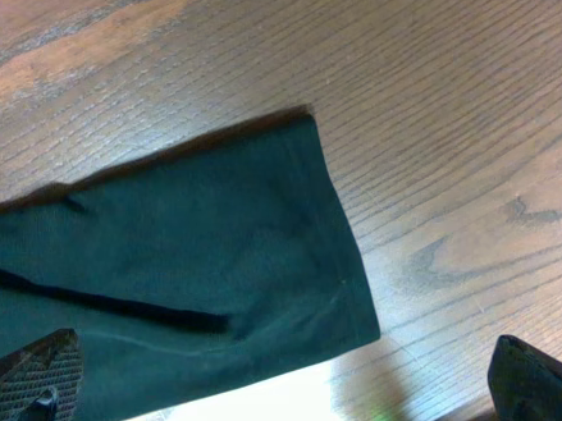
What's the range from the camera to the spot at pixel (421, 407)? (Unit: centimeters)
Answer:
32.9 cm
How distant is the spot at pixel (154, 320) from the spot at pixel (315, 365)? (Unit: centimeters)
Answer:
11.7 cm
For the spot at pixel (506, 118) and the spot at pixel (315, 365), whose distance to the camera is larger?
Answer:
The spot at pixel (315, 365)
